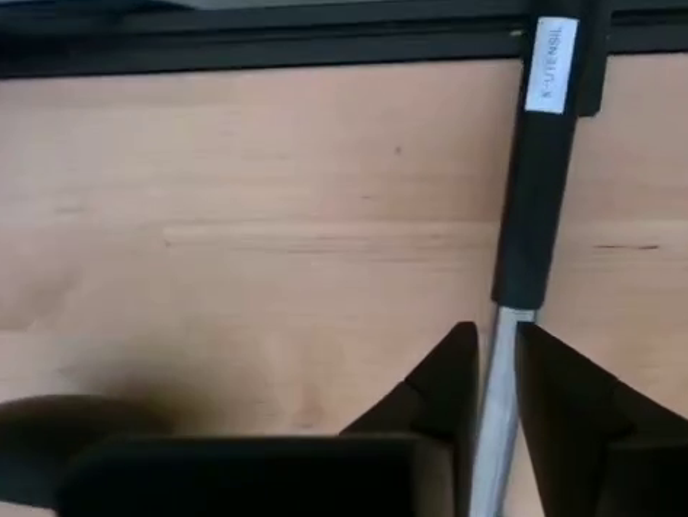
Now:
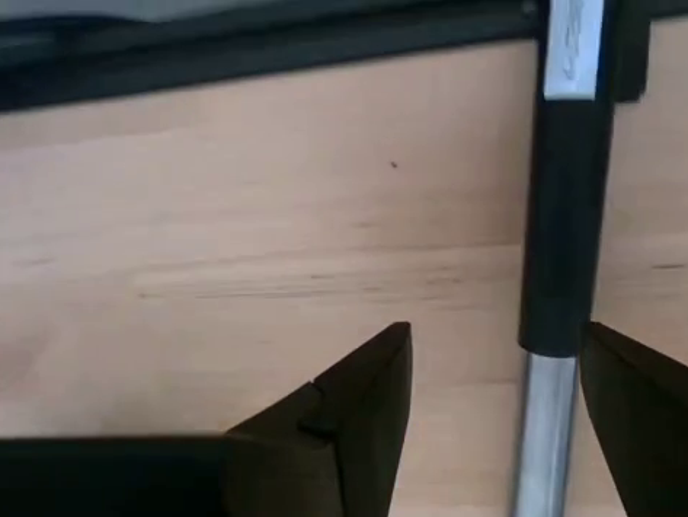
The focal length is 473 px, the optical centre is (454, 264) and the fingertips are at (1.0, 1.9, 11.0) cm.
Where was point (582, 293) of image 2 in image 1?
[542, 265]
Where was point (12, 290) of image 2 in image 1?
[45, 234]
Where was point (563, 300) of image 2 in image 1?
[527, 270]
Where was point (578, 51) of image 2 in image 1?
[553, 75]
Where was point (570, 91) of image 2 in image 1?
[545, 105]
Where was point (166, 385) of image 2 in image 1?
[183, 322]
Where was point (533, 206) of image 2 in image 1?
[507, 193]
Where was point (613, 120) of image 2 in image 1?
[574, 130]
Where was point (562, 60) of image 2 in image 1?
[540, 81]
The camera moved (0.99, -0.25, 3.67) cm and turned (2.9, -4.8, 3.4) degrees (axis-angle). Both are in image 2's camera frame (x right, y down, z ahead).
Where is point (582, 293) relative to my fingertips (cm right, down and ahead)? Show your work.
In image 1: (542, 265)
Lens distortion: small, but the parallax is too slight for a reliable depth
Estimated depth ≈ 13.5 cm
Right of the camera = (x - centre x) × depth / focal length = (582 - 454) × 13.5 / 473 = 3.7 cm
Down from the camera = (y - centre y) × depth / focal length = (293 - 264) × 13.5 / 473 = 0.8 cm
Offset = (right, down, depth) - fingertips = (3.7, 0.8, 13.5) - (1.0, 1.9, 11.0) = (2.7, -1.1, 2.5) cm
Is that point where the fingertips would close? no
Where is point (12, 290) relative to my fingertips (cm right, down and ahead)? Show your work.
In image 1: (45, 234)
Lens distortion: small
Corrected for the turn = (45, 234) rotated by (-2.9, 4.8, -3.4) degrees = (110, 281)
Parallax in x = 110 - 12 = 98 px
Pixels from centre = 110 - 454 = -344 px
Depth = (focal length × move right - pixels from centre × move ahead) / parallax = (473 × 0.99 - (-344) × 3.67) / 98 = (468.27 - (-1262.48)) / 98 = 1730.75 / 98 = 17.7 cm
Right of the camera ≈ -16.8 cm
Down from the camera ≈ 1.0 cm
Offset = (right, down, depth) - fingertips = (-16.8, 1.0, 17.7) - (1.0, 1.9, 11.0) = (-17.8, -0.9, 6.7) cm
Is that point where the fingertips would close? no
